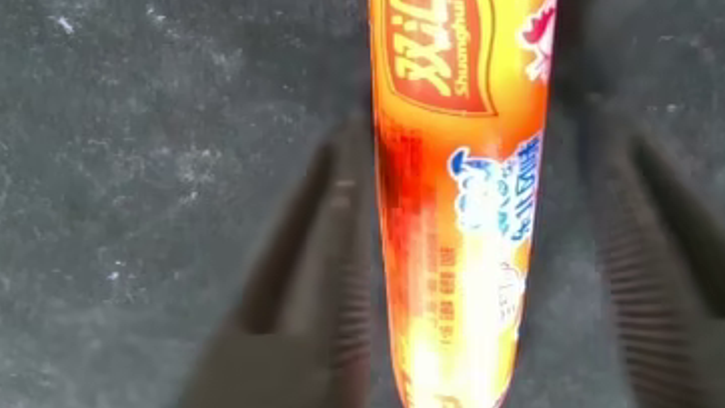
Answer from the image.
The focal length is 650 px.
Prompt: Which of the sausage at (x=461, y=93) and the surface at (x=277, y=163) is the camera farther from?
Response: the surface at (x=277, y=163)

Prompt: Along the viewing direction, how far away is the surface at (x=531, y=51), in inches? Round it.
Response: 4 inches

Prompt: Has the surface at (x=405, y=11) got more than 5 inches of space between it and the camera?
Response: no

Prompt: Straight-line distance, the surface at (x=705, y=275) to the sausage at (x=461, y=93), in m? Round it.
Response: 0.04 metres

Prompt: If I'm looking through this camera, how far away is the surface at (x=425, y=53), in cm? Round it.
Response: 9 centimetres

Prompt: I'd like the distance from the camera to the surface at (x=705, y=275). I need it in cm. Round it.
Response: 9 centimetres

